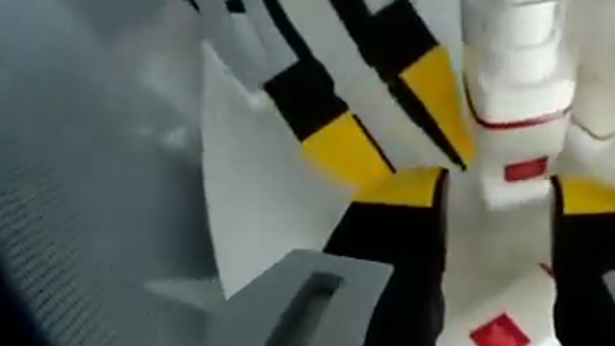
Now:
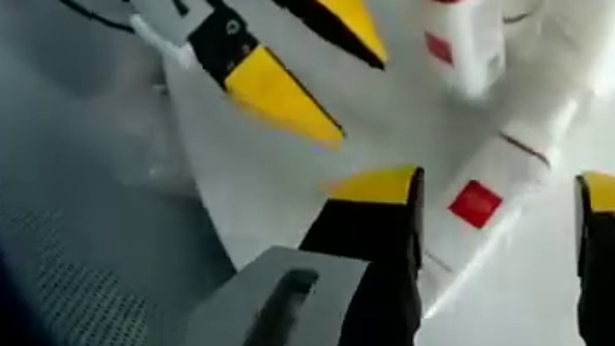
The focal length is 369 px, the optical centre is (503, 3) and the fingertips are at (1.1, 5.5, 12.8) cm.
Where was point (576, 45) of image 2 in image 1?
out of view
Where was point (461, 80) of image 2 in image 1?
[505, 201]
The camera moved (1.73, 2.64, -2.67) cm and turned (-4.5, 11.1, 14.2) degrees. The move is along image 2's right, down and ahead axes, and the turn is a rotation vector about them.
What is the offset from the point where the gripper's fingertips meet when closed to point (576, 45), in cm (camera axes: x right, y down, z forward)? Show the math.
Same point in image 1: out of view, so can't triangulate
Estimated depth ≈ 14.5 cm
Right of the camera = (x - centre x) * depth / focal length = (576 - 503) * 14.5 / 369 = 2.9 cm
Down from the camera = (y - centre y) * depth / focal length = (45 - 3) * 14.5 / 369 = 1.7 cm
From the fingertips = (right, down, depth) - fingertips = (2.9, 1.7, 14.5) - (1.1, 5.5, 12.8) = (1.8, -3.8, 1.7) cm
Between the fingers? no
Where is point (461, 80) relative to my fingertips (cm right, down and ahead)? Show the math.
Same point in image 1: (505, 201)
Lens distortion: too large to triangulate
Estimated depth ≈ 15.2 cm
Right of the camera = (x - centre x) * depth / focal length = (461 - 503) * 15.2 / 369 = -1.7 cm
Down from the camera = (y - centre y) * depth / focal length = (80 - 3) * 15.2 / 369 = 3.2 cm
From the fingertips = (right, down, depth) - fingertips = (-1.7, 3.2, 15.2) - (1.1, 5.5, 12.8) = (-2.8, -2.3, 2.4) cm
Between the fingers? no
